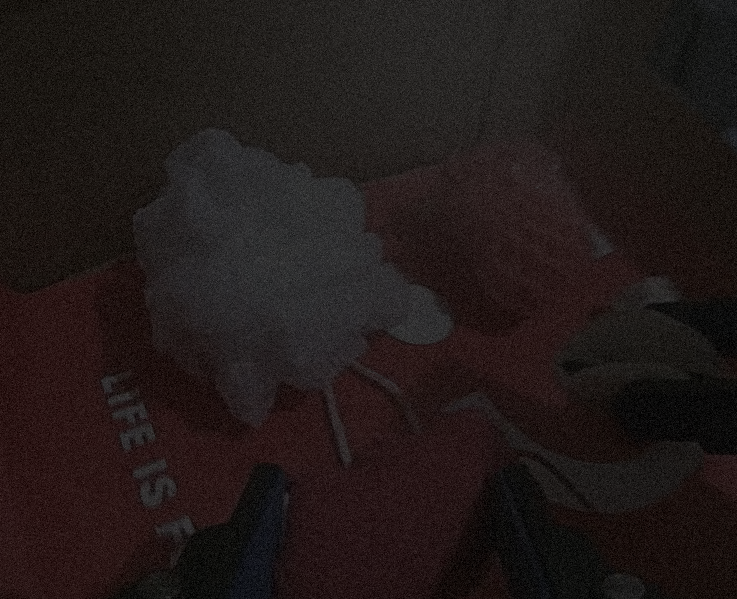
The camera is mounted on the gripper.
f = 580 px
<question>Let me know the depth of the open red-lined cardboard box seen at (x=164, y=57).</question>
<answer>7.1 inches</answer>
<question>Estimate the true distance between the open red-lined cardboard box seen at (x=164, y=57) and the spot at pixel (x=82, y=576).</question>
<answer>6.8 inches</answer>
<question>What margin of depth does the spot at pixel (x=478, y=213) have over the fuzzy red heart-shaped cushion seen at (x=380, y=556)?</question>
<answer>4.7 inches</answer>
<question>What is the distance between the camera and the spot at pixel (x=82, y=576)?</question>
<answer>5.9 inches</answer>
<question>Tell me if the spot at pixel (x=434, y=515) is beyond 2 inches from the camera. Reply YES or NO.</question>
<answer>YES</answer>
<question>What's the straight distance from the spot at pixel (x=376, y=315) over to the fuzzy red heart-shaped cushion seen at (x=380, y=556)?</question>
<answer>4.2 inches</answer>
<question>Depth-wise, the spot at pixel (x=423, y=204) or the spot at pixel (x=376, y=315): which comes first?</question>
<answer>the spot at pixel (x=376, y=315)</answer>
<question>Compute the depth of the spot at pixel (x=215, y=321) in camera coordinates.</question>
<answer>6.3 inches</answer>
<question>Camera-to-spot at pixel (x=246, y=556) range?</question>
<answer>3.3 inches</answer>
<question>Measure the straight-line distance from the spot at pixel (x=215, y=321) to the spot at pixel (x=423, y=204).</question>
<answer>5.8 inches</answer>
